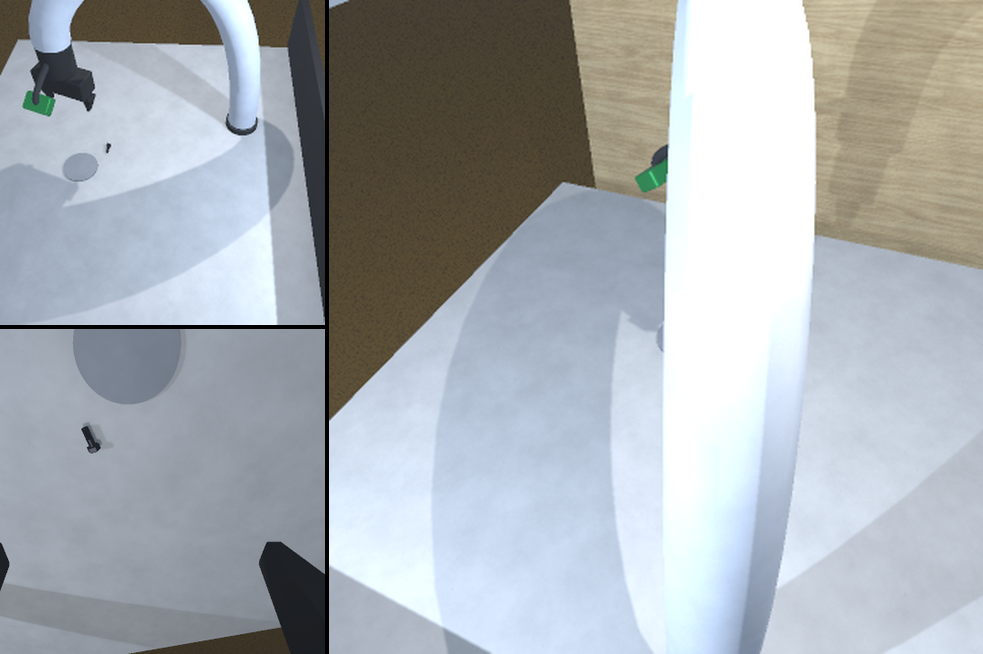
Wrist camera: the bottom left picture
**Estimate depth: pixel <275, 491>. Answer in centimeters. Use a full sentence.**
From the viewpoint of this photo, pixel <275, 491> is 35.1cm away.

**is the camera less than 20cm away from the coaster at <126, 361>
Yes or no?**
no

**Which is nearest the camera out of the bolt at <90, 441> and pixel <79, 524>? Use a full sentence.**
Looking at the bolt at <90, 441> and pixel <79, 524>, what sits nearer the lens is the bolt at <90, 441>.

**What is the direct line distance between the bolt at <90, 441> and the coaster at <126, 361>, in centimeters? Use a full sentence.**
The coaster at <126, 361> lies at a distance from the bolt at <90, 441> of about 8.5cm.

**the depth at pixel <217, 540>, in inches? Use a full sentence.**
The z-distance from the camera to pixel <217, 540> is 15.6in.

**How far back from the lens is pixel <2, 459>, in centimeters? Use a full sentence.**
Pixel <2, 459> sits 29.3cm from the camera.

